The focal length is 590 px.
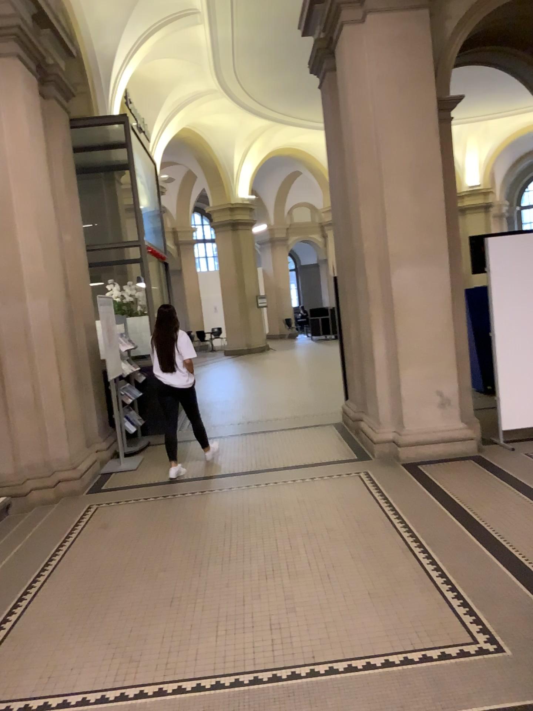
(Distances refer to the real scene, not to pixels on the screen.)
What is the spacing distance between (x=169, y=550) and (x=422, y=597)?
1.69 metres

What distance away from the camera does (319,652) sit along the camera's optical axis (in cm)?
262

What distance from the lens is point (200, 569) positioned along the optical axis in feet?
11.7

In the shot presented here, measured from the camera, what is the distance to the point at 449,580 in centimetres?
311

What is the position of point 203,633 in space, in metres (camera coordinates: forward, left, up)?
(2.87, 0.31, -1.35)

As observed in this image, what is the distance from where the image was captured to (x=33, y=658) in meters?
2.81

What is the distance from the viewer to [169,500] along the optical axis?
4.88 metres

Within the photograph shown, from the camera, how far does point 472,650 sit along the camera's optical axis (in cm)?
252

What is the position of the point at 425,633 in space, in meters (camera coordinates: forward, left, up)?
(2.68, -0.71, -1.26)

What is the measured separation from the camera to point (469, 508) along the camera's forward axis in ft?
13.3

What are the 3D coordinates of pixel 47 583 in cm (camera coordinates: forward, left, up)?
(359, 133, -139)

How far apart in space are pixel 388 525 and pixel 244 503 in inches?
47.4

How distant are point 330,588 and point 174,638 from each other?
2.78 ft

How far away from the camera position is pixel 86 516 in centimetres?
471

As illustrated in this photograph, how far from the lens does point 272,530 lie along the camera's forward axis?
403cm
